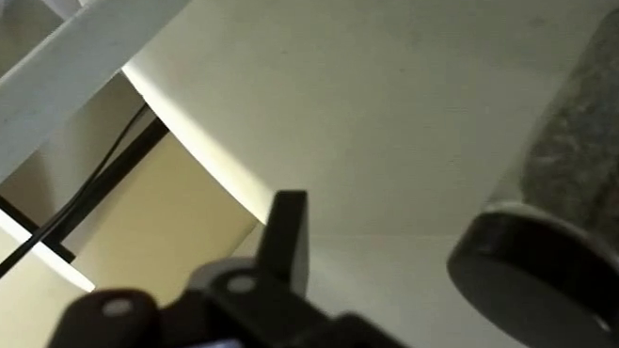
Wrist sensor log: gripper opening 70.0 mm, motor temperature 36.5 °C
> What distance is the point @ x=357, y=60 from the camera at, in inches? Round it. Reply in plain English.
The depth is 12 inches.
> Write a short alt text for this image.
Black gripper near a black-capped container
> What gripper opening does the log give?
The log gives a gripper opening of 70.0 mm.
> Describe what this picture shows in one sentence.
A close view from a robot's gripper shows its dark fingers at the bottom, a clear container of dark speckled contents with a black cap on the right, and a pale surface behind them.
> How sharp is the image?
Somewhat blurry and soft
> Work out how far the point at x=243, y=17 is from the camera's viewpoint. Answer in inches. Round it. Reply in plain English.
I'd say 14 inches.
